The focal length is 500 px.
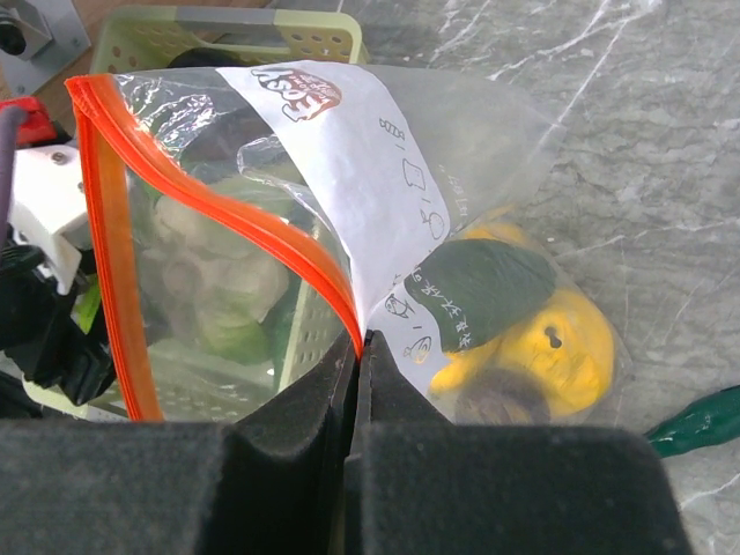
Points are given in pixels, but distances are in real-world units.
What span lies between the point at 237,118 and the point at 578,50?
307 millimetres

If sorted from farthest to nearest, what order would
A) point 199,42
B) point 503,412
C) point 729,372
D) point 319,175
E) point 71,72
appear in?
point 71,72 → point 199,42 → point 729,372 → point 503,412 → point 319,175

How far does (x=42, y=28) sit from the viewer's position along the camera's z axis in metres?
0.469

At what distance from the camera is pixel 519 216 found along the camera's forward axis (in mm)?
355

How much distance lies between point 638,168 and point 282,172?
29.0 centimetres

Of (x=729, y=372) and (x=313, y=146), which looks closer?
(x=313, y=146)

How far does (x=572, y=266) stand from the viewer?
0.342 metres

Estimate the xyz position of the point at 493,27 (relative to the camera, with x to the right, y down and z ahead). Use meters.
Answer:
(0.093, -0.188, 0.372)

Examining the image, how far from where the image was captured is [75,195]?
232 mm

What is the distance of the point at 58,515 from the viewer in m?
0.030

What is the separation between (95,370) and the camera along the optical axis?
29.4 cm

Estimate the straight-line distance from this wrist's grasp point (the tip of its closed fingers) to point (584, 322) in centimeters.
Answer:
19.5

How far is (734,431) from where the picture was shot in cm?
28.8

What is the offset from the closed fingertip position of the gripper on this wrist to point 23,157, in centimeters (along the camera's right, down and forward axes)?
(-15.7, -7.3, 8.3)

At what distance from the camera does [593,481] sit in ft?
0.099

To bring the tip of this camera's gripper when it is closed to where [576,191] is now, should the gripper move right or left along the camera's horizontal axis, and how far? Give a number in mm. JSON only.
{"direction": "right", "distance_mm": 146}

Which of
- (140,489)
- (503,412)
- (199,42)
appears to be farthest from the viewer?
(199,42)

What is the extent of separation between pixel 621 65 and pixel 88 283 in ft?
1.205

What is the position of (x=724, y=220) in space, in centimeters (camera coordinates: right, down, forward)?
(23.0, -3.7, 31.7)

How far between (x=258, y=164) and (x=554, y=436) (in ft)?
0.388

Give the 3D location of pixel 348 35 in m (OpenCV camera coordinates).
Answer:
(-0.013, -0.152, 0.313)

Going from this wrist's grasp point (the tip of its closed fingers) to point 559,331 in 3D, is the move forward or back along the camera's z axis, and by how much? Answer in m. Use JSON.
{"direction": "forward", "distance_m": 0.133}

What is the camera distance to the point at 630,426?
323 mm

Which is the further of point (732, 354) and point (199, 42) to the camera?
point (199, 42)

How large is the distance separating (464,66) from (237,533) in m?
0.391

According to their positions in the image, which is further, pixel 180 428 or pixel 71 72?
pixel 71 72
